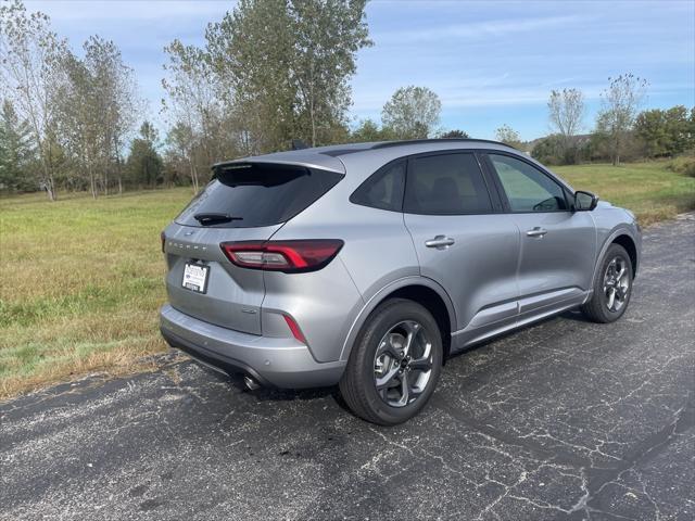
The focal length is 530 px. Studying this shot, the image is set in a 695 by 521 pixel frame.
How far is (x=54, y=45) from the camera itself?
36250 millimetres

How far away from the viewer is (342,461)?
9.33ft

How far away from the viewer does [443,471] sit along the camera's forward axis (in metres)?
2.73

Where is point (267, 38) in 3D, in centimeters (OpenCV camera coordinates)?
(-423, -1178, 2802)

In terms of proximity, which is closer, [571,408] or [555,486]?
[555,486]

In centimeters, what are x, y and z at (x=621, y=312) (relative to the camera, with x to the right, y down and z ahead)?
(267, 50, 513)

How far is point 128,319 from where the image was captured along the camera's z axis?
5.55 metres

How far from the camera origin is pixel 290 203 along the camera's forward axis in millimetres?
2906

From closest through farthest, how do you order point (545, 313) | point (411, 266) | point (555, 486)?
point (555, 486)
point (411, 266)
point (545, 313)

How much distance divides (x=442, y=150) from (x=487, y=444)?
6.37 feet

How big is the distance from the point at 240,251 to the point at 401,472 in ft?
4.67

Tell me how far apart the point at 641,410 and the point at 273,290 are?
2.41m

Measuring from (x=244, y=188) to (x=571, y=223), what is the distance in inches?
109

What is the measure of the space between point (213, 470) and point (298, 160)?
1787mm

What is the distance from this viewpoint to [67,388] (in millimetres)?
3924

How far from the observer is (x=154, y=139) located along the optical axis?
191 feet

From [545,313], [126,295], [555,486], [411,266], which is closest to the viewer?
[555,486]

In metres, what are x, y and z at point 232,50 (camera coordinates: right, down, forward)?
(-6.19, -11.36, 28.55)

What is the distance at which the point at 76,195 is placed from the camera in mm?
47219

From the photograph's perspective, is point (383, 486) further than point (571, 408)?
No

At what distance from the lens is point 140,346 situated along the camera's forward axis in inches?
182

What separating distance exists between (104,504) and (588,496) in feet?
7.56

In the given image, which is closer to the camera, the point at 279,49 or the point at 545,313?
the point at 545,313
